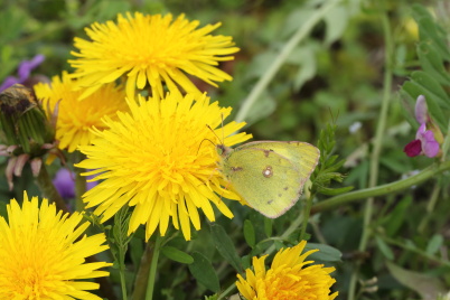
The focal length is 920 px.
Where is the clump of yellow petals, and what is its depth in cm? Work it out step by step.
Position in the image: (162, 162)
Edge pixels: (88, 205), (236, 122)
Size in pixels = √((236 − 88)² + (205 − 122)²) = 170 px
True size ≈ 4.2 cm
Depth = focal length × true size ÷ size in pixels = 920 × 4.2 ÷ 170 = 22.7 cm
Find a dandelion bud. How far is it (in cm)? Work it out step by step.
Position in the image: (24, 121)
Edge pixels: (8, 88), (40, 155)
Size in pixels = √((40 − 8)² + (155 − 88)²) = 74 px
True size ≈ 2.0 cm
Depth = focal length × true size ÷ size in pixels = 920 × 2.0 ÷ 74 = 24.9 cm
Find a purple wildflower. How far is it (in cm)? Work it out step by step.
Position in the image: (422, 133)
Edge pixels: (422, 95), (425, 156)
Size in pixels = √((425 − 422)² + (156 − 95)²) = 61 px
True size ≈ 1.6 cm
Depth = focal length × true size ÷ size in pixels = 920 × 1.6 ÷ 61 = 24.1 cm
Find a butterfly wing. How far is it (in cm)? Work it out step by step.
Position in the image: (270, 174)
Edge pixels: (226, 178), (315, 167)
Size in pixels = √((315 − 226)² + (178 − 167)²) = 90 px
True size ≈ 2.3 cm
Depth = focal length × true size ÷ size in pixels = 920 × 2.3 ÷ 90 = 23.5 cm
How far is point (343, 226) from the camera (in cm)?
31.5
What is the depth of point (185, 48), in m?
0.25
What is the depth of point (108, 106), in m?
0.26
